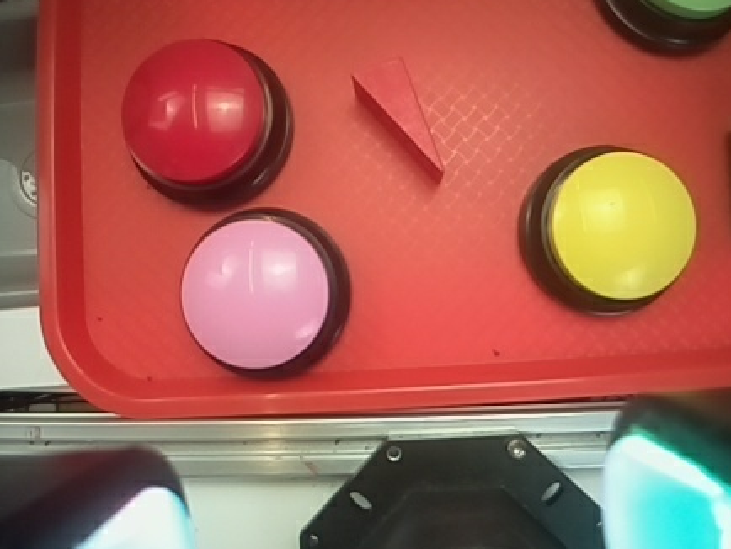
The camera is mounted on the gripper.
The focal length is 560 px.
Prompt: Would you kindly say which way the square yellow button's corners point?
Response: The yellow button is round, not square.

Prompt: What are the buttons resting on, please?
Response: A red tray

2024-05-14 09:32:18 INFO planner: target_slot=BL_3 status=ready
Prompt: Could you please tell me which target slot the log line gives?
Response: BL_3

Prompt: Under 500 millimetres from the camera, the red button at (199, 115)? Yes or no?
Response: Yes.

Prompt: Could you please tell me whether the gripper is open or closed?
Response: The gripper is open, with its fingers wide apart.

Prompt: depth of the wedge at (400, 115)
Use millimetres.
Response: 267

